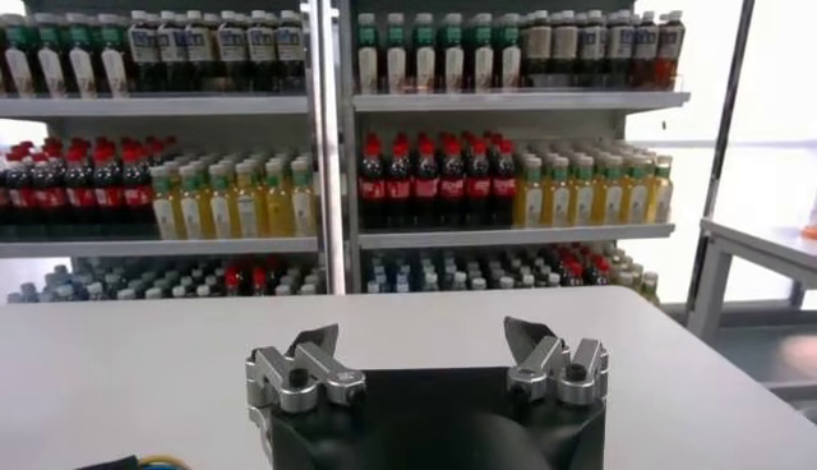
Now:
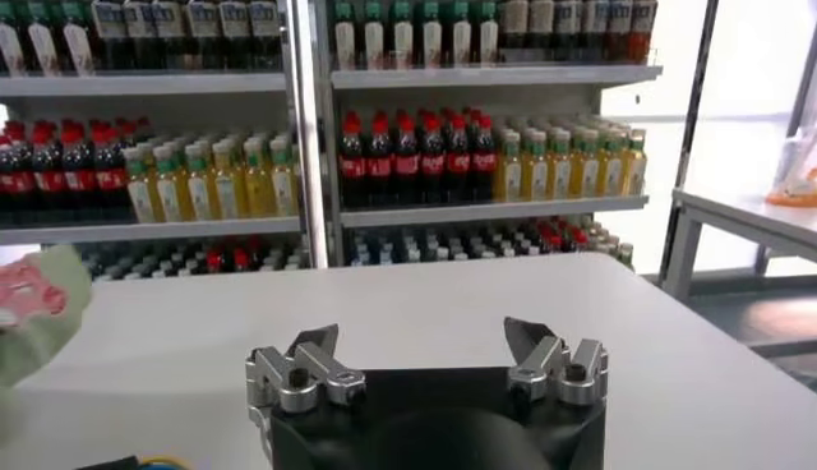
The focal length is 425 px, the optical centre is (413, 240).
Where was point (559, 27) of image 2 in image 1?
[583, 53]
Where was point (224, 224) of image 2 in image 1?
[243, 242]
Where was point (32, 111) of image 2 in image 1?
[69, 130]
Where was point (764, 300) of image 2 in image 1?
[799, 334]
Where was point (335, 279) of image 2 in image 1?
[351, 299]
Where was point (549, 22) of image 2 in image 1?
[573, 48]
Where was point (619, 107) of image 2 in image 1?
[645, 133]
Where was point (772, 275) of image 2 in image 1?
[808, 309]
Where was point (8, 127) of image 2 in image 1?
[46, 144]
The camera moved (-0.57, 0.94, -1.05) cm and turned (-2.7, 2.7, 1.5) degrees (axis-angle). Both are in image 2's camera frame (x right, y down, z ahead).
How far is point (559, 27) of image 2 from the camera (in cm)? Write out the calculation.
In image 1: (583, 53)
Lens distortion: small
Without the rotation = (583, 53) rotated by (2.7, -2.7, -1.5) degrees = (558, 28)
Disparity in x = 558 − 559 = -1 px, too small to triangulate
Depth ≈ 110.1 cm
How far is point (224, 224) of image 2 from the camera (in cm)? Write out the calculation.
In image 1: (243, 242)
Lens distortion: small
Without the rotation = (243, 242) rotated by (2.7, -2.7, -1.5) degrees = (219, 227)
Disparity in x = 219 − 224 = -5 px, too small to triangulate
Depth ≈ 110.0 cm
